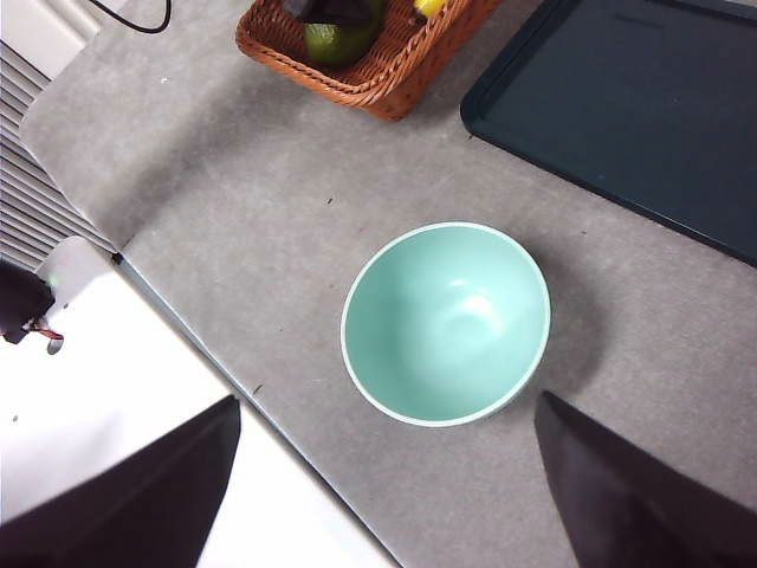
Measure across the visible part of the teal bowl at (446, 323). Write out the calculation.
True size ≈ 11.8 cm
Edges: (341, 324), (550, 324)
Size in the image = 550 - 341 = 209 px
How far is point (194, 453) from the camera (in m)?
0.098
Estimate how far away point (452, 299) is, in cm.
35.0
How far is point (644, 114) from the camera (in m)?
0.358
